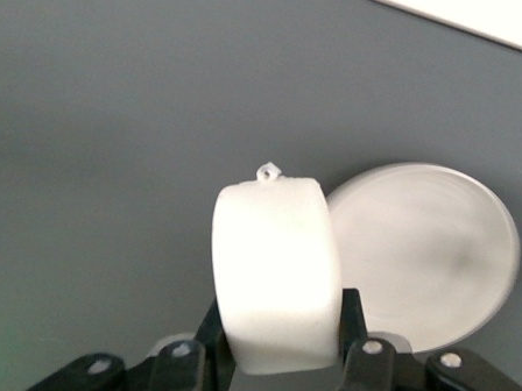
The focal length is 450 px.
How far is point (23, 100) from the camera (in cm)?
38.0
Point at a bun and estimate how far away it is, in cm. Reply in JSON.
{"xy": [276, 271], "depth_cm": 13.3}
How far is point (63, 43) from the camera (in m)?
0.366
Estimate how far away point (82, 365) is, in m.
0.109
